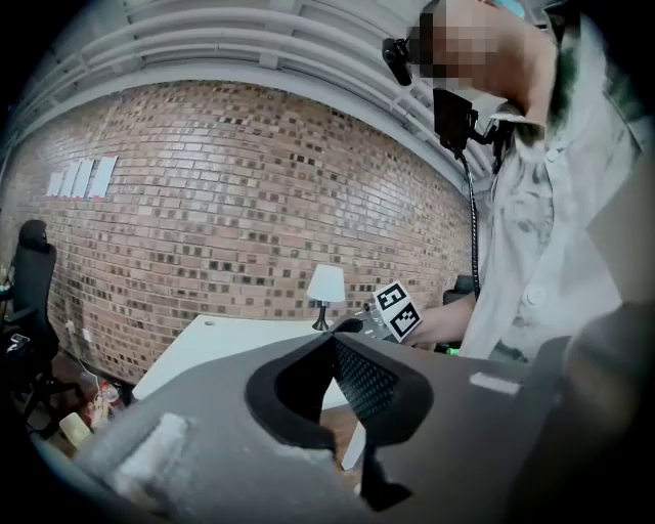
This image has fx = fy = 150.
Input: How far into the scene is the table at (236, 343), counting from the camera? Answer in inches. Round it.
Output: 21 inches.
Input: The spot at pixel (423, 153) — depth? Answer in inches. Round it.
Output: 53 inches.
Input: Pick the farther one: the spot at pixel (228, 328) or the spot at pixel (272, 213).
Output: The spot at pixel (272, 213).
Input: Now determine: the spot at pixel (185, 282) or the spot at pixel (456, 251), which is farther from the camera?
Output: The spot at pixel (456, 251).
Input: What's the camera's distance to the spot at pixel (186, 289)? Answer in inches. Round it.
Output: 25 inches.
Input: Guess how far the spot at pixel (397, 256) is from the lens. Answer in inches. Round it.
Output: 47 inches.
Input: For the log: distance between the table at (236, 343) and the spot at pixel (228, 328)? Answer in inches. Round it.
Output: 6 inches.
